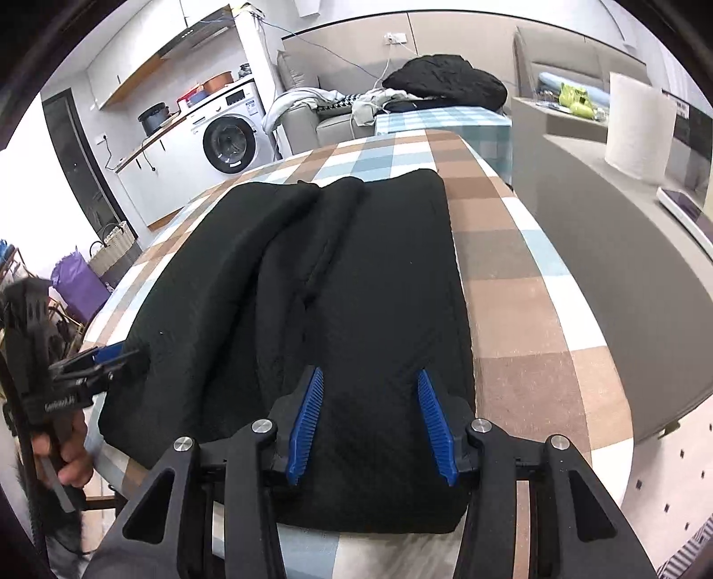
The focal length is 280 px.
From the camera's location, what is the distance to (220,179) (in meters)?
2.024

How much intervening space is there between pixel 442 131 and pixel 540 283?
1.690ft

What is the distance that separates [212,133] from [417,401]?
2.506 m

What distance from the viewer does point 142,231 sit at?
2.385 metres

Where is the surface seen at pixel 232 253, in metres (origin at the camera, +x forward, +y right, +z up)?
(0.196, -0.105, 0.041)

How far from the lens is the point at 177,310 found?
0.171 metres

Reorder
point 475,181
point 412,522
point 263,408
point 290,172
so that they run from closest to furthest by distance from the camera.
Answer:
1. point 412,522
2. point 263,408
3. point 475,181
4. point 290,172

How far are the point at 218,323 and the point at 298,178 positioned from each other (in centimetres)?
36.6

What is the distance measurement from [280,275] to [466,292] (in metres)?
0.136

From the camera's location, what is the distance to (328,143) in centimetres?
153.6

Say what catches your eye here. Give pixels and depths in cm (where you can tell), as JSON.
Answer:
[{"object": "grey counter", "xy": [602, 214]}, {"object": "washing machine", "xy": [232, 138], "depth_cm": 175.7}, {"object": "basket", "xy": [112, 243]}]

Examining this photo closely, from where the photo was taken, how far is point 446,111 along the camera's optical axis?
112.0 cm

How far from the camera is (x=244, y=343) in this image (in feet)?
0.567

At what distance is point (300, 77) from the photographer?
1.497 m

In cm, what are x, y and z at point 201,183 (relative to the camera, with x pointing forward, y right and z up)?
(206.9, -155.9, 116.3)

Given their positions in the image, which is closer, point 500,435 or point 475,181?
point 500,435

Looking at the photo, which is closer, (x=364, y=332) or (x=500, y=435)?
(x=500, y=435)

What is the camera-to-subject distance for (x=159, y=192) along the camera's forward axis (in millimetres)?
2139
